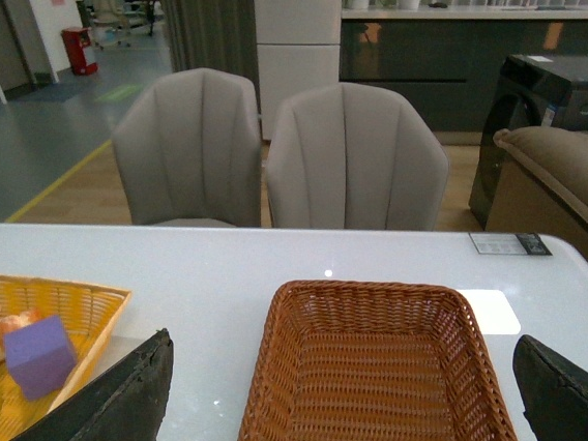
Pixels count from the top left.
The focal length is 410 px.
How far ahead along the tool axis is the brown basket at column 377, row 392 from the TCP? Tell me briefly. About 258 millimetres along the axis.
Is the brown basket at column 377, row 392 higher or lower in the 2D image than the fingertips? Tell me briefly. In the 2D image, the brown basket at column 377, row 392 appears lower than the fingertips.
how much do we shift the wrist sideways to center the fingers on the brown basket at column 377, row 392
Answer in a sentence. I'd say 70 millimetres to the right.
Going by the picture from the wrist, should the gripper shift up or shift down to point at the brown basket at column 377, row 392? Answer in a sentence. Nudge it down.
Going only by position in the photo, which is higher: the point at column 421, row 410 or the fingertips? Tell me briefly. In the photo, the fingertips appear higher than the point at column 421, row 410.
